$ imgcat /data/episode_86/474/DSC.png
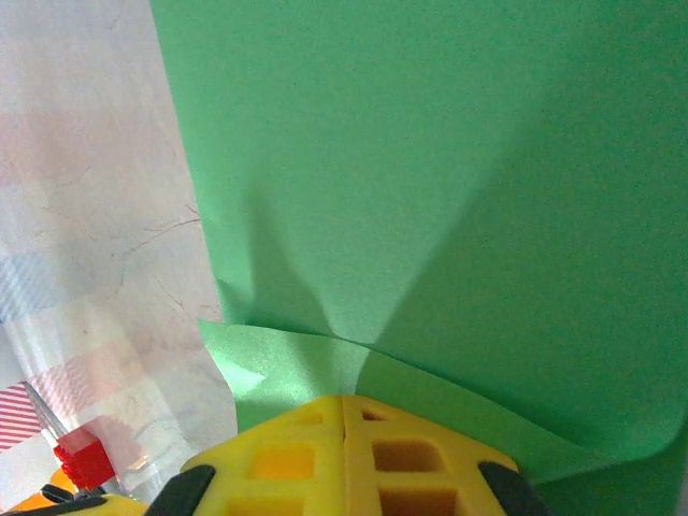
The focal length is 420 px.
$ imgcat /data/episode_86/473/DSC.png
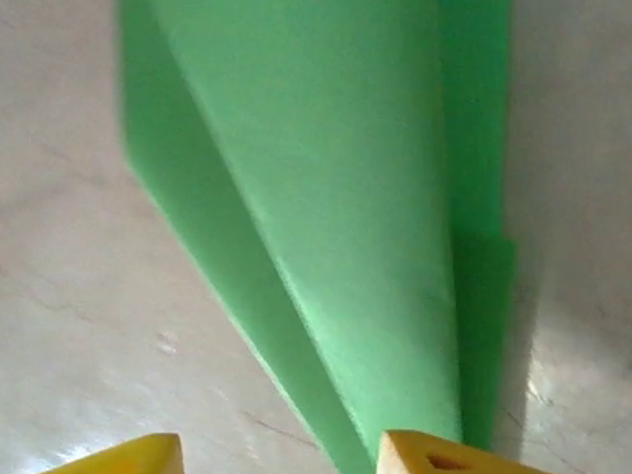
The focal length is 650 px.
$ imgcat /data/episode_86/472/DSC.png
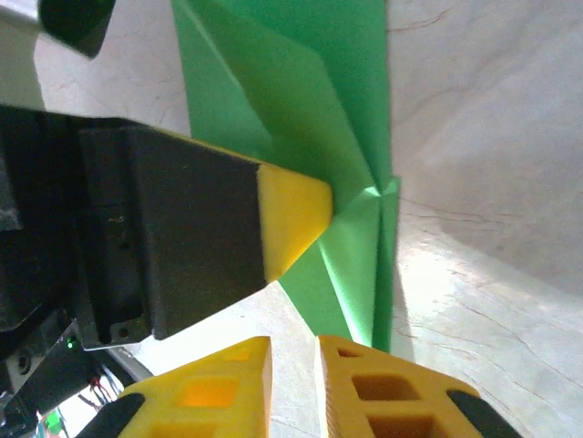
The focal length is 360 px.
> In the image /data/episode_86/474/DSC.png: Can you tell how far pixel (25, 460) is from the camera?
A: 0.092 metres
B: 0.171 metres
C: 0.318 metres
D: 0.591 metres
D
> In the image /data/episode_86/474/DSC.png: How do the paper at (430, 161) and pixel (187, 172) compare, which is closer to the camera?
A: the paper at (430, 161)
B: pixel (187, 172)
A
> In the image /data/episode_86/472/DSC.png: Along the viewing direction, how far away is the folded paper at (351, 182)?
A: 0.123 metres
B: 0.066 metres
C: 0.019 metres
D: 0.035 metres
A
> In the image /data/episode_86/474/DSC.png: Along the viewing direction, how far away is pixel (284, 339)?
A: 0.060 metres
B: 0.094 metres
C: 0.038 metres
B
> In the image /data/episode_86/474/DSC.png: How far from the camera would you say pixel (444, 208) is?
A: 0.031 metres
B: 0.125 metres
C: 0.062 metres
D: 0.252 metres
C
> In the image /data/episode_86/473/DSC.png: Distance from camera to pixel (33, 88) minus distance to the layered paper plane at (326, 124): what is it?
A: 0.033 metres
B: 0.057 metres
B
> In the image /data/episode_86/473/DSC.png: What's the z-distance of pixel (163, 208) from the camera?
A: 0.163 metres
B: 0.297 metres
A
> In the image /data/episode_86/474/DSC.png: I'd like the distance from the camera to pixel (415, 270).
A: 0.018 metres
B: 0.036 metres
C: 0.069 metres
C
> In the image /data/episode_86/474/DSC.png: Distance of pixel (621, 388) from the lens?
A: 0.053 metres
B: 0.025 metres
A
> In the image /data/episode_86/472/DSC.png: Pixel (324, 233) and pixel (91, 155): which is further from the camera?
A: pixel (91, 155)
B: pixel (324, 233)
B
